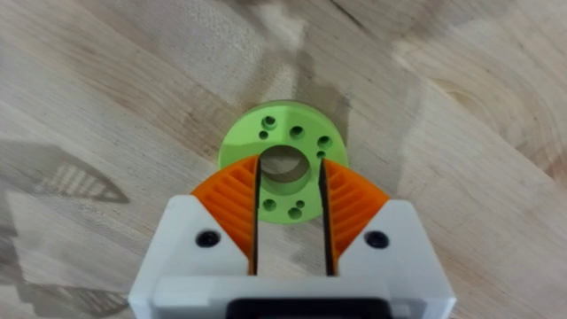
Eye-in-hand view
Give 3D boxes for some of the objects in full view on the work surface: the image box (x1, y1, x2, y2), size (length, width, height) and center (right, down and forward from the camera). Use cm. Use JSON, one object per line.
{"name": "green round disc", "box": [219, 101, 347, 223], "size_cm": [8.7, 7.7, 2.3], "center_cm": [0.4, -0.1, 22.7]}

